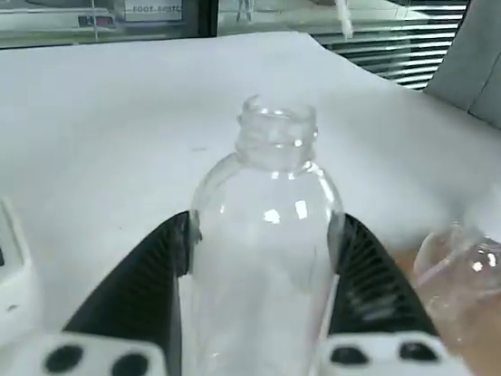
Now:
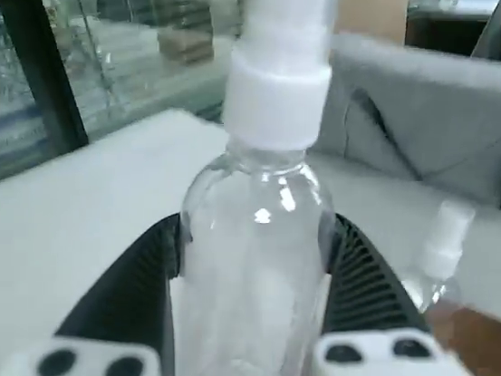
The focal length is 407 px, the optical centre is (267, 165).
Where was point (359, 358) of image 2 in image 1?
on the gripper
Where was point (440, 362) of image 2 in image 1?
on the gripper
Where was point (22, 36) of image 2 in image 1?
out of view
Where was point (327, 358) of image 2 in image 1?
on the gripper
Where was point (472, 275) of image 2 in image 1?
out of view
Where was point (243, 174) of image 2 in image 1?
moved
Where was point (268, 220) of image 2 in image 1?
moved
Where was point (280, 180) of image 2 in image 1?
moved
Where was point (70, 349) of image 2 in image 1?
on the gripper
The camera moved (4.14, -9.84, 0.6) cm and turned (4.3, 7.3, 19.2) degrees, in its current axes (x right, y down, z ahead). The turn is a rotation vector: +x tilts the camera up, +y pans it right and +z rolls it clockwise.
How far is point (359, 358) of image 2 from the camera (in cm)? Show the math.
Match in image 1: it moves with the camera, so can't triangulate
Estimated depth ≈ 7.3 cm
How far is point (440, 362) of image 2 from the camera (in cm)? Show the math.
Match in image 1: it moves with the camera, so can't triangulate
Estimated depth ≈ 7.3 cm
